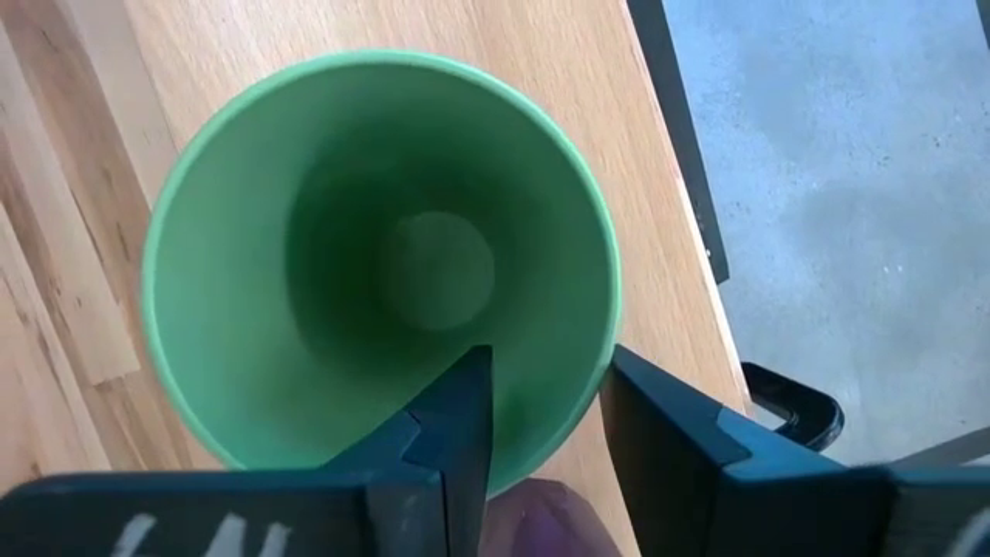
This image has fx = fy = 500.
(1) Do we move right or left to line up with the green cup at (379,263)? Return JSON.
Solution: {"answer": "left"}
